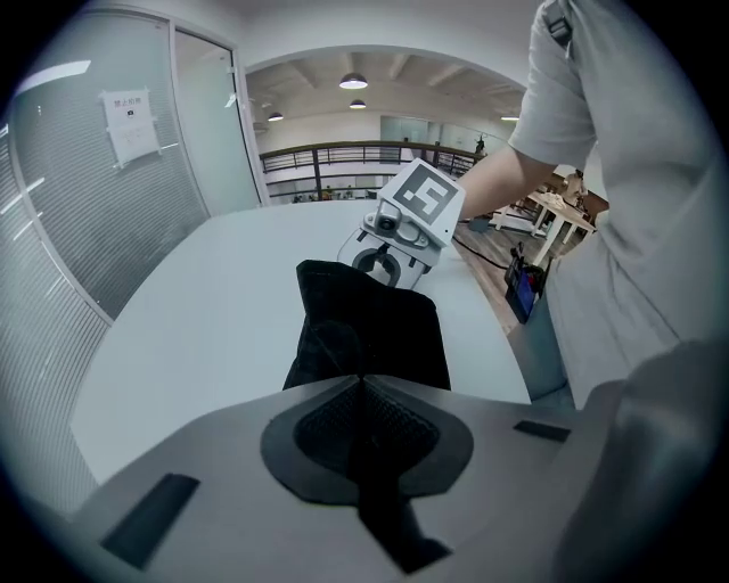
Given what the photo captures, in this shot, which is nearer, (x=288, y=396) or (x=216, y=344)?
(x=288, y=396)

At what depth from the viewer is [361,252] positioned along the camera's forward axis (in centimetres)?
19.8

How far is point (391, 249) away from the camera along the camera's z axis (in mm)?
197

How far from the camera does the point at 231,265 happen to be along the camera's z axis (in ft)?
1.18

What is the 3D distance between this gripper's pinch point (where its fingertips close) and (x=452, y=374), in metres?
0.16

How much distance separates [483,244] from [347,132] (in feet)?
13.64

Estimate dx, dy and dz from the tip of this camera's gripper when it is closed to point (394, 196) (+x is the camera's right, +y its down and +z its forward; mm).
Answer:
(30, -155, 57)

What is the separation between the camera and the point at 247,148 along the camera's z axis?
4.067ft

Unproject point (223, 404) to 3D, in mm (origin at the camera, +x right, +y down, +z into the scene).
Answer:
(-179, 151, 167)

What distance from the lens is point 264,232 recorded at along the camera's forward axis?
1.508ft

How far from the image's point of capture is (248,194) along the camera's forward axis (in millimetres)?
1432

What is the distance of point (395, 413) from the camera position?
0.07 metres

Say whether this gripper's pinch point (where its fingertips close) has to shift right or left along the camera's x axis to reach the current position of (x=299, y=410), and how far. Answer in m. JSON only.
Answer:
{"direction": "left", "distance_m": 0.034}

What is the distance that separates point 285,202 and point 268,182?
336 millimetres

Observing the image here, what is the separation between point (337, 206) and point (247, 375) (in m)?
0.57

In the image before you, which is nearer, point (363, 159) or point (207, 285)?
point (207, 285)

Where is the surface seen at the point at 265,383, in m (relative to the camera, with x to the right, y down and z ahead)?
(-0.122, 0.121, 0.193)

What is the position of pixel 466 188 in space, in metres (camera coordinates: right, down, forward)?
(0.170, -0.163, 0.220)

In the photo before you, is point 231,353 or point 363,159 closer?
point 231,353

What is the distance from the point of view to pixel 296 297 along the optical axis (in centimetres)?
29.3

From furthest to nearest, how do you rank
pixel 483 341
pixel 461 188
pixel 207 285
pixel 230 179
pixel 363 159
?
1. pixel 363 159
2. pixel 230 179
3. pixel 207 285
4. pixel 483 341
5. pixel 461 188

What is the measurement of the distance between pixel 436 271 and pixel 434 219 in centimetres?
19.1

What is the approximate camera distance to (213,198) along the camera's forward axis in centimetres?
97.4

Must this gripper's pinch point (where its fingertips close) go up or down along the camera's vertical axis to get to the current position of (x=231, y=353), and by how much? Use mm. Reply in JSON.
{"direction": "down", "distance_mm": 42}

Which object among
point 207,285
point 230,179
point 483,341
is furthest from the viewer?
point 230,179

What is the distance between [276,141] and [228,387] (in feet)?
16.41

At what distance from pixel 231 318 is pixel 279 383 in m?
0.16
